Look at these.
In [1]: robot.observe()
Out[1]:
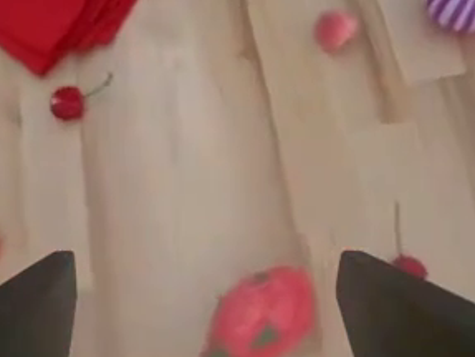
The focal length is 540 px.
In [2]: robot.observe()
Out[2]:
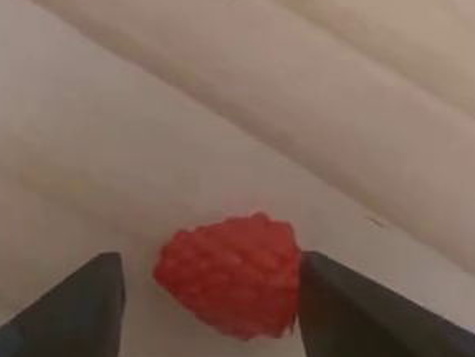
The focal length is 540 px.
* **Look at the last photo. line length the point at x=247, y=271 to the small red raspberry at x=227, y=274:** 0.4 centimetres
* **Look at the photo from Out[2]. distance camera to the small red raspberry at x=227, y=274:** 9.8 centimetres
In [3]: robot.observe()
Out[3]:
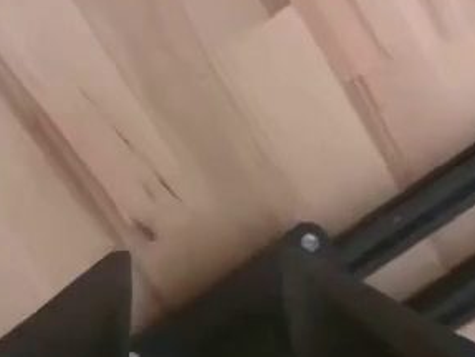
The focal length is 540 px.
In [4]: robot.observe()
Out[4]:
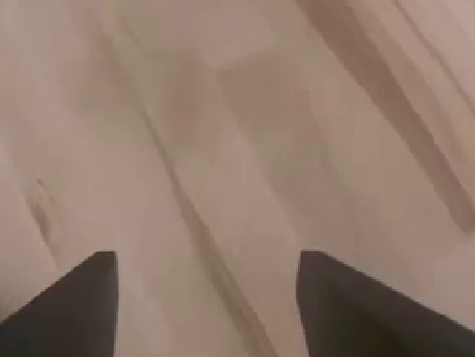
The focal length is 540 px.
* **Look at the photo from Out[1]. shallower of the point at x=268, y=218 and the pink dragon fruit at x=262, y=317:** the pink dragon fruit at x=262, y=317
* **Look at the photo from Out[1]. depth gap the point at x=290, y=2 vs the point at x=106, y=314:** 6.7 centimetres
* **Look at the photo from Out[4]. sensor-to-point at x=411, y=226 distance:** 31.1 centimetres
